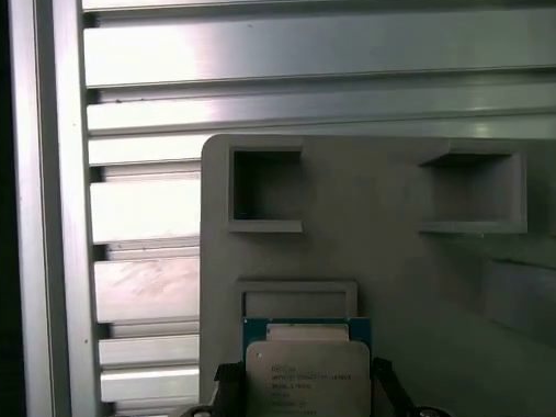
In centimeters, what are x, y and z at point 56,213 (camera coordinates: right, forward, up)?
(-11.3, 22.1, -0.3)

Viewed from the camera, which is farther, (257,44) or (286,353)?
(257,44)

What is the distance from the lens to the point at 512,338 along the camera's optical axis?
216 millimetres

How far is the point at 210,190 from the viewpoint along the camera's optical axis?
0.709 ft

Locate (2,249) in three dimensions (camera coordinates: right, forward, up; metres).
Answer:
(-0.667, 1.047, -0.100)

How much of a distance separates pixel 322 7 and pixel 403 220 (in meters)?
0.12

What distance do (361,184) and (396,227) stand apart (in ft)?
0.09

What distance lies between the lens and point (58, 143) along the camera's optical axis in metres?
0.22

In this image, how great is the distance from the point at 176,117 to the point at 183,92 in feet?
0.04

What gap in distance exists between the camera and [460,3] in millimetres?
227

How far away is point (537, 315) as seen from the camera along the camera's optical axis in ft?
0.58

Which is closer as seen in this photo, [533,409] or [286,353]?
[286,353]

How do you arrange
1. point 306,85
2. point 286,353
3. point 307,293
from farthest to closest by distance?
point 306,85, point 307,293, point 286,353

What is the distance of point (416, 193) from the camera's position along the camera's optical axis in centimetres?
21.7

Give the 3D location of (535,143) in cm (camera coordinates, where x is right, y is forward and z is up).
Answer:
(13.1, 21.9, 3.3)

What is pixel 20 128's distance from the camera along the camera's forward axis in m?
0.22

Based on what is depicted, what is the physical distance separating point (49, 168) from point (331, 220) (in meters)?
0.14

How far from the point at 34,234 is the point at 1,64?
41.61 inches

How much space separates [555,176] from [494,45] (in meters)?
0.07

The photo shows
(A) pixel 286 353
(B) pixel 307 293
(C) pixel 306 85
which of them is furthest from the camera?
(C) pixel 306 85

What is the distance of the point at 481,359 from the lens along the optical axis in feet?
0.71

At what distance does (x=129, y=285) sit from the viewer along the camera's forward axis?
0.22 m
